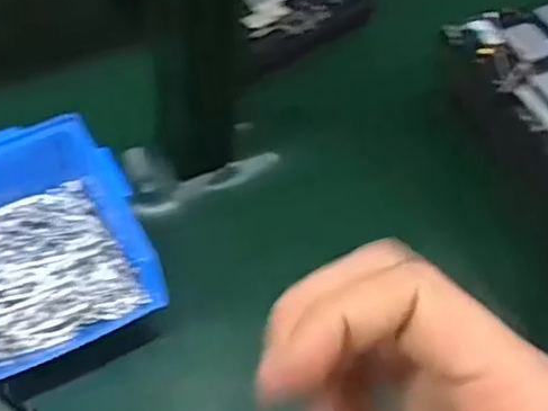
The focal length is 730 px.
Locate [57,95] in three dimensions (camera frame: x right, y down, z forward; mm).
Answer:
(-340, -174, 1119)

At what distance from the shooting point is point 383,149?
0.68m

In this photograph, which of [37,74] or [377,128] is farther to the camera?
[37,74]

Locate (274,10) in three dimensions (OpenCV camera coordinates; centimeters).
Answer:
(0.0, -16.1, 60.4)

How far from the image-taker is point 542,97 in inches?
18.88

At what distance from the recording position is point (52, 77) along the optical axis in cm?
110.6

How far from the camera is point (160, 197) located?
497 mm

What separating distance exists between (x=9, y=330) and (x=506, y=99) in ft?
1.11

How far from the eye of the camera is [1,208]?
473 millimetres

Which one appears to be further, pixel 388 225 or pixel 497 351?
pixel 388 225

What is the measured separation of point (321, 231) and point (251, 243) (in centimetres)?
7.0

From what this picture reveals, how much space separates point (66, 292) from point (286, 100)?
1.131ft

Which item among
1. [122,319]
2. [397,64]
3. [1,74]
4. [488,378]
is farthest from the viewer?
[1,74]

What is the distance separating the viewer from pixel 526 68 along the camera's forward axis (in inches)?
19.19

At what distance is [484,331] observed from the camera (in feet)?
0.62

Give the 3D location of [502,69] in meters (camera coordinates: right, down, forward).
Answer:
(0.148, -0.089, 0.487)

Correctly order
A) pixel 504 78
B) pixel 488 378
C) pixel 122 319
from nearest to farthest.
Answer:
pixel 488 378, pixel 122 319, pixel 504 78

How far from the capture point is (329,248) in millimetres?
702

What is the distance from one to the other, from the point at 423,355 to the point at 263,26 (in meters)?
0.43

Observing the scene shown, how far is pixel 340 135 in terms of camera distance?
69.3cm

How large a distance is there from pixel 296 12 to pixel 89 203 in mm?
244

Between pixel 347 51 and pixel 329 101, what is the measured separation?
0.05 m

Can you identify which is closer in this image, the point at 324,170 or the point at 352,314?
the point at 352,314
